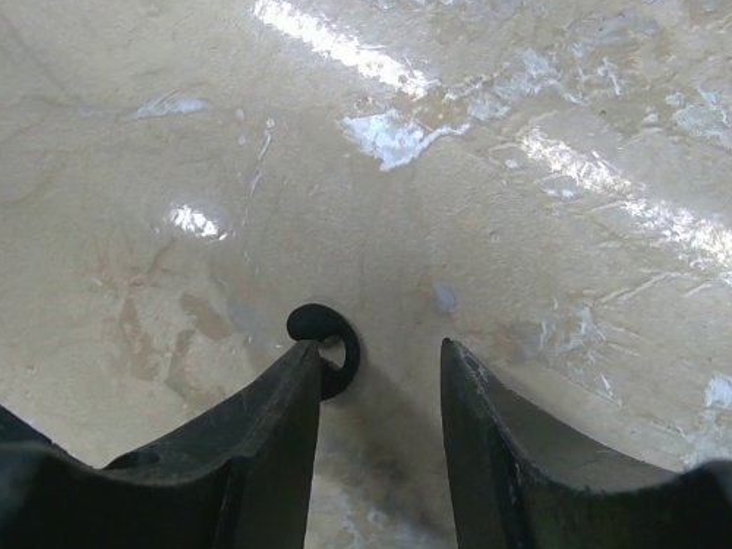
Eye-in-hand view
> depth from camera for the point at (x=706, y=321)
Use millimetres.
145 millimetres
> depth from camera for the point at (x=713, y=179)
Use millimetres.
142 millimetres
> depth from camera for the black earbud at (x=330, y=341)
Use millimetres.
169 millimetres
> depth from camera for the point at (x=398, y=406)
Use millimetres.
165 millimetres
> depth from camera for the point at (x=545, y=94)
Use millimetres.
151 millimetres
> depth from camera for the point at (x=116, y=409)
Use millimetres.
188 millimetres
